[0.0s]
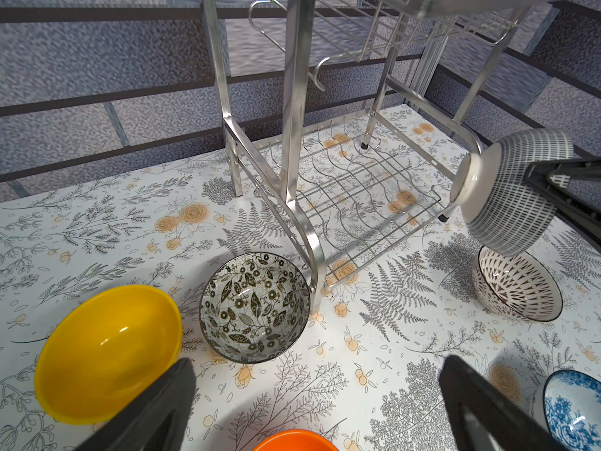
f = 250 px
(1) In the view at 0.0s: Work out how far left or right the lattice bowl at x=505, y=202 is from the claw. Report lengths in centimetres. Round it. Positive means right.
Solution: 15
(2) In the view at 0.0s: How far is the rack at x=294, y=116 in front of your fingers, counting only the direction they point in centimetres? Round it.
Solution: 14
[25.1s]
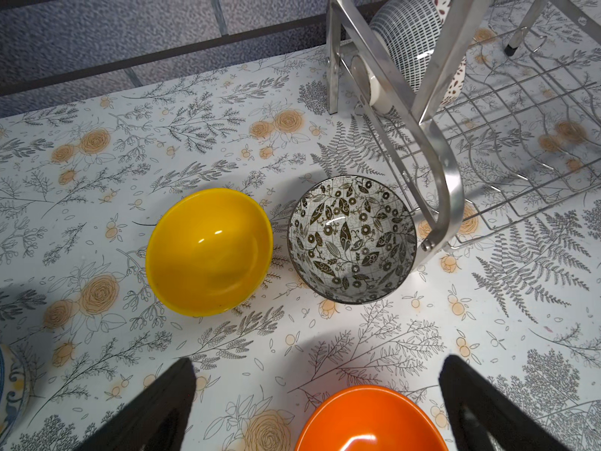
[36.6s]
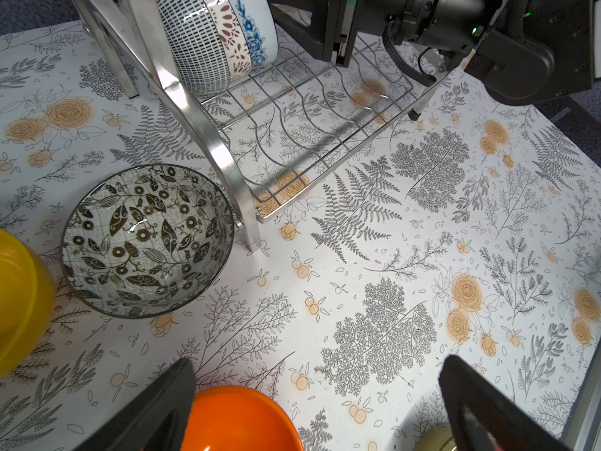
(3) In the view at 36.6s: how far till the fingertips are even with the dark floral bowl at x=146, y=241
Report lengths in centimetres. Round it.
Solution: 14
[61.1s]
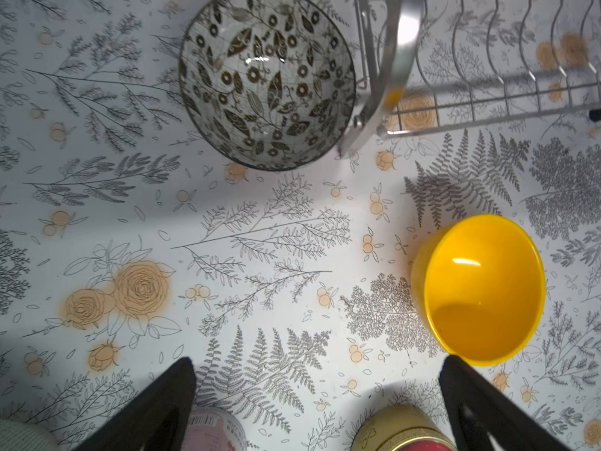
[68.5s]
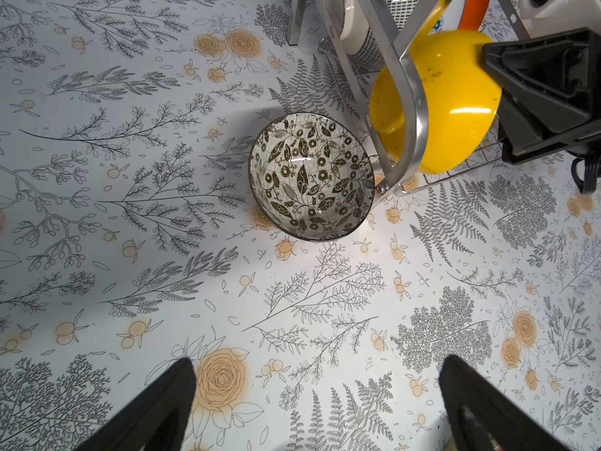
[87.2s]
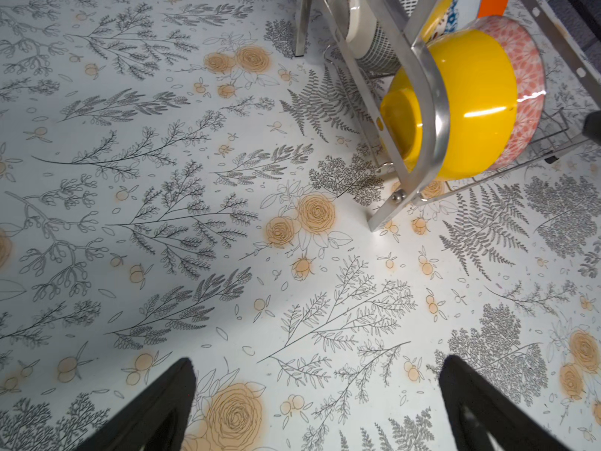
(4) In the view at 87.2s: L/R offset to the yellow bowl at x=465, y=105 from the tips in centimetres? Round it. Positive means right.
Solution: 10
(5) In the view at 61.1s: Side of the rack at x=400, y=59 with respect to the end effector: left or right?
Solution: right
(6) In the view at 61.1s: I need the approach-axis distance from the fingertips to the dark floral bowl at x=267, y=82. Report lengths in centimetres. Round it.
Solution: 18
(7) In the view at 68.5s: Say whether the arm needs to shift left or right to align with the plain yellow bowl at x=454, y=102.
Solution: right
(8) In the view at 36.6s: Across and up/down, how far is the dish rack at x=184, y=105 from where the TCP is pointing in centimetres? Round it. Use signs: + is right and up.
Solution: [-8, 8]
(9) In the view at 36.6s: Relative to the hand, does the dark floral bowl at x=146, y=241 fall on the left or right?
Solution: left
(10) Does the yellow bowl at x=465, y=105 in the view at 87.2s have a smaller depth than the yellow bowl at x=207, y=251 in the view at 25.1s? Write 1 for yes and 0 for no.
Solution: 1
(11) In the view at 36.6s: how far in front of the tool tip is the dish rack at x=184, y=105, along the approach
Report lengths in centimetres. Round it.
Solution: 10
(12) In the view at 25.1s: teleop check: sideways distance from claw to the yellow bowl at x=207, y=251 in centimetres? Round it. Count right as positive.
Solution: -11
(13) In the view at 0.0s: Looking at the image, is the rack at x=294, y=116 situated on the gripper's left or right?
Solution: left
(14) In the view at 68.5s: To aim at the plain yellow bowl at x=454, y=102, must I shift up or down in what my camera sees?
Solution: up
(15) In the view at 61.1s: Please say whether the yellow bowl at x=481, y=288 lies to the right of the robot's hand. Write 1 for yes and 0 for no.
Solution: 1
